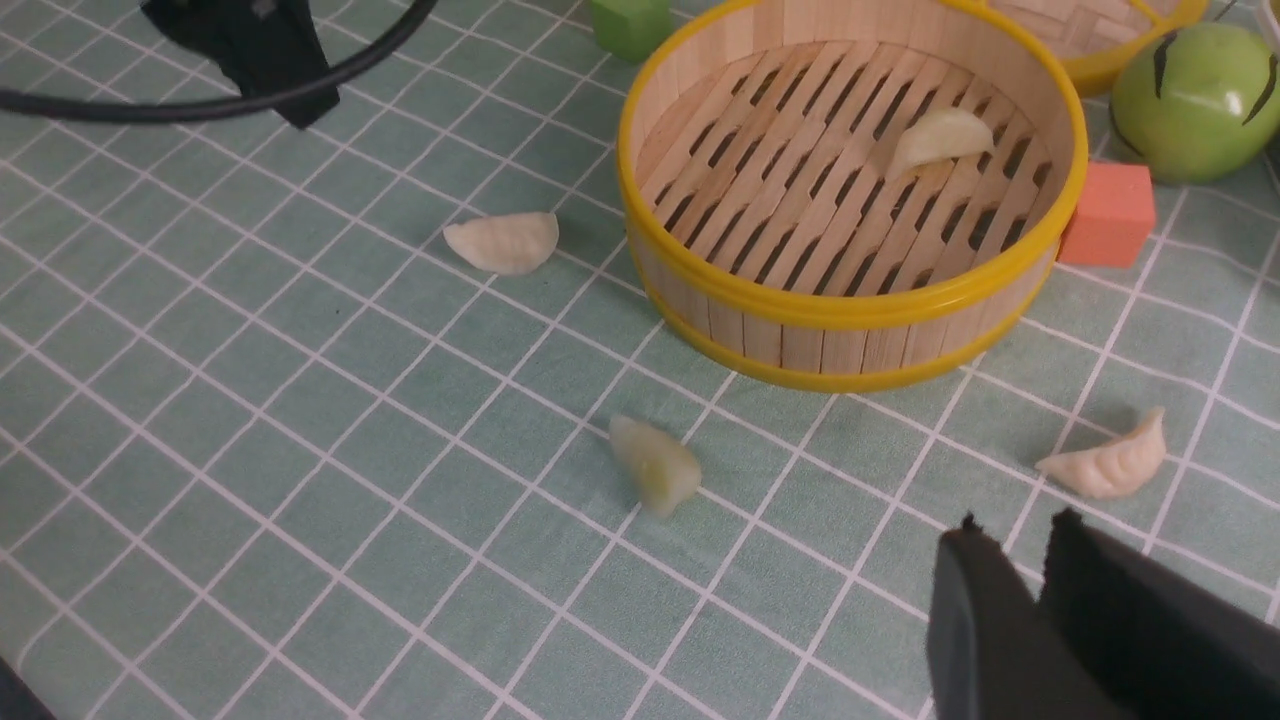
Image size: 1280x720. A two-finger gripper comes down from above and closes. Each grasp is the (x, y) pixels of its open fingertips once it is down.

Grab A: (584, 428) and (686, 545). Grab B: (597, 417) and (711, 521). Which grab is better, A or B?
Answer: B

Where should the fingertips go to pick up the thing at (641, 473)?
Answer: [[609, 505], [690, 432]]

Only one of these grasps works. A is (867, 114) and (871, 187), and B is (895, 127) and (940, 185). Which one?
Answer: B

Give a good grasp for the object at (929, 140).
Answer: [[914, 106], [943, 200]]

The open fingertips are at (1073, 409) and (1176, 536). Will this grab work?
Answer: Yes

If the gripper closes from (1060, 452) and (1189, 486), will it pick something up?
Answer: No

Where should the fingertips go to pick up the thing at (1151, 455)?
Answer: [[1092, 431], [1156, 509]]

